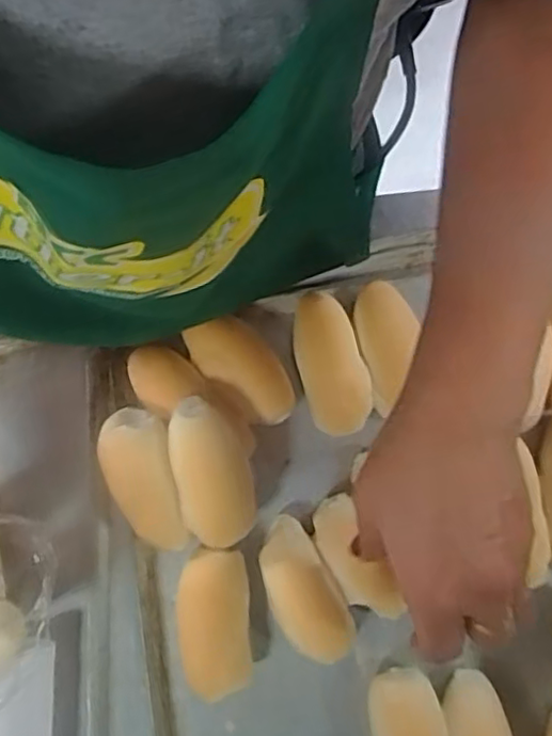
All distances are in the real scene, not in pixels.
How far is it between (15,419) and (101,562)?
0.10m

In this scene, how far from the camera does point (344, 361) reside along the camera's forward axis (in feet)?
1.35

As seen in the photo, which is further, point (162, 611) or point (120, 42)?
point (162, 611)

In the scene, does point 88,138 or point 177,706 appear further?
point 177,706

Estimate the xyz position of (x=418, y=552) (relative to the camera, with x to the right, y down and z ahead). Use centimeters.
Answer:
(6.1, 7.8, 31.3)

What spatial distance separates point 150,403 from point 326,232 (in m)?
0.15

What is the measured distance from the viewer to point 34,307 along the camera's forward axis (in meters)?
0.27

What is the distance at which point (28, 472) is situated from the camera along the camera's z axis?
42.8 centimetres

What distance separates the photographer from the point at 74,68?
0.16 metres

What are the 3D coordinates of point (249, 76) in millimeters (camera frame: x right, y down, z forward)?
(-8, -83, 181)

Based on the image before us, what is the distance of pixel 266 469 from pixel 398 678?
0.14 meters

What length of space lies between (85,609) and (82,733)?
67 mm

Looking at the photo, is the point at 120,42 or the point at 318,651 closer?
the point at 120,42

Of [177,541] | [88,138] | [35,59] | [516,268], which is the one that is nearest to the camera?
[35,59]

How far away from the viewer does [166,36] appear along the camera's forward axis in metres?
0.16

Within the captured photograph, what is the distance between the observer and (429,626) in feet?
1.04

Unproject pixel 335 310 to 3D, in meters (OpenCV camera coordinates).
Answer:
(0.036, -0.037, 0.420)

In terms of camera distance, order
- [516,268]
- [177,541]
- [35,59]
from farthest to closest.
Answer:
[177,541] → [516,268] → [35,59]

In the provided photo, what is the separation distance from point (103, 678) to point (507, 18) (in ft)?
1.37

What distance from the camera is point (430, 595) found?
313 millimetres

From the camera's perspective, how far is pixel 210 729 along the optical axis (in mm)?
422

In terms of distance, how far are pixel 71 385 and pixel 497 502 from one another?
0.26m

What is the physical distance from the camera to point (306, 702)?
16.94 inches
